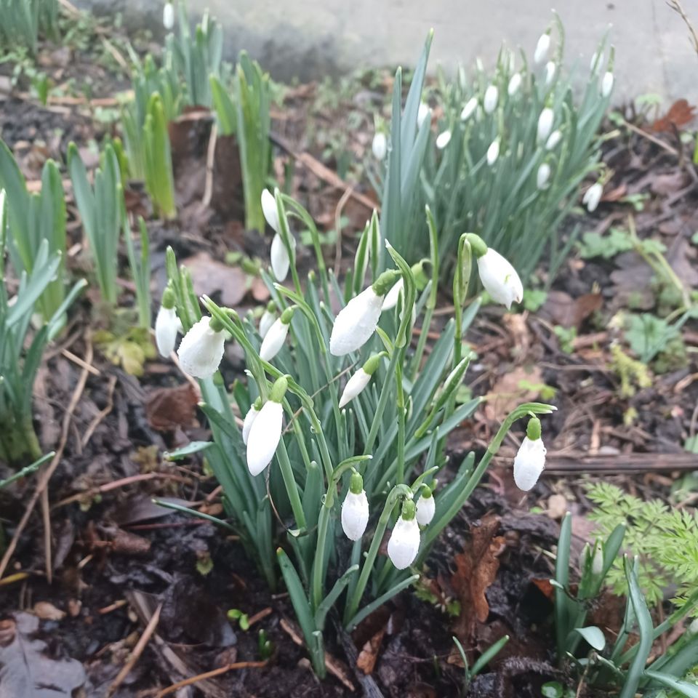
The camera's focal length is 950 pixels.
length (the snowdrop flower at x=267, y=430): 1.1 in
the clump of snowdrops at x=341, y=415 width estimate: 6.2 in
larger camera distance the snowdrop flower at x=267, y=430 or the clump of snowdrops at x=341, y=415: the clump of snowdrops
